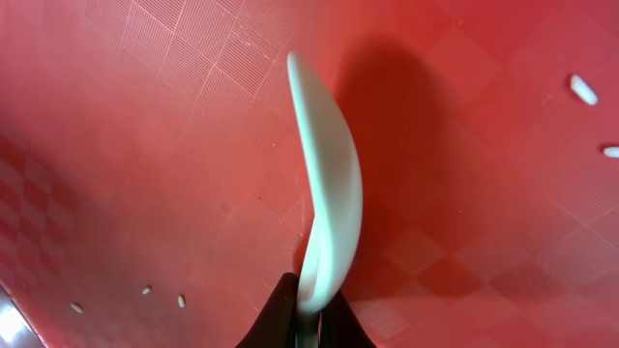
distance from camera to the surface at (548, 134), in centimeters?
6.0 cm.
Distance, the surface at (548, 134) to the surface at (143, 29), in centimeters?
9.4 cm.
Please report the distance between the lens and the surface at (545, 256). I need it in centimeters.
7.1 cm.
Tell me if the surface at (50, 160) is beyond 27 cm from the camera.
Nope.
